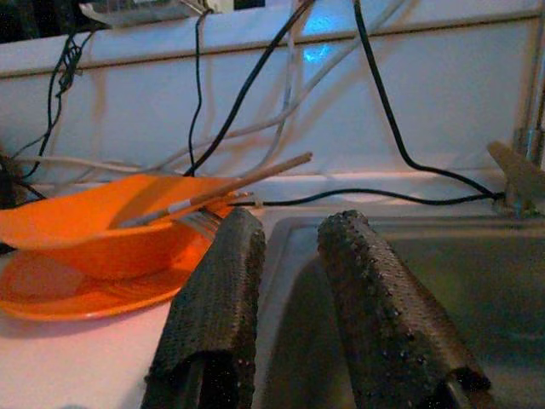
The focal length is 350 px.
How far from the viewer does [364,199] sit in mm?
429

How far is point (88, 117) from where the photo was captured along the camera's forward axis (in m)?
0.472

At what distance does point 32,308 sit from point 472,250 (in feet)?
1.265

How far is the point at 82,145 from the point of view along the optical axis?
0.490 m

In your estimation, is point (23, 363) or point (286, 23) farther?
point (286, 23)

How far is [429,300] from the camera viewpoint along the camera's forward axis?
65 mm

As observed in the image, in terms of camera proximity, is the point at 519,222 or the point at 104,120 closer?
the point at 519,222

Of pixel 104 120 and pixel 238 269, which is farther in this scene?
pixel 104 120

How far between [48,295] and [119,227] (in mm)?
98

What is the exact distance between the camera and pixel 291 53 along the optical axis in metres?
0.381

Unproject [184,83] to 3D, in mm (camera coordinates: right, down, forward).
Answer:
(-112, -147, 426)

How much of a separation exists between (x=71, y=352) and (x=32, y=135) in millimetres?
420

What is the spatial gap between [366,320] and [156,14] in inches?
16.65

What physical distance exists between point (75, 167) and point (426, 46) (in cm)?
49.3

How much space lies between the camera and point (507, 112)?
0.366m

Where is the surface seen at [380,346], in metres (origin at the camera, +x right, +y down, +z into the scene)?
(0.020, 0.027, 0.063)

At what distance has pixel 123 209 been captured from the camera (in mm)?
369

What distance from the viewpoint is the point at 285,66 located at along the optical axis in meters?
0.394

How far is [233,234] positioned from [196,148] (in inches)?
14.81

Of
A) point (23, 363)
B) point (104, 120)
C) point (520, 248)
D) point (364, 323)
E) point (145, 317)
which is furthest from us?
point (104, 120)

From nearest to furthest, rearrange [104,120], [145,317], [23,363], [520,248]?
1. [23,363]
2. [145,317]
3. [520,248]
4. [104,120]

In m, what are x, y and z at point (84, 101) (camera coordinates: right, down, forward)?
(-0.260, -0.135, 0.464)

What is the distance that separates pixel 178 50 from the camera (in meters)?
0.404
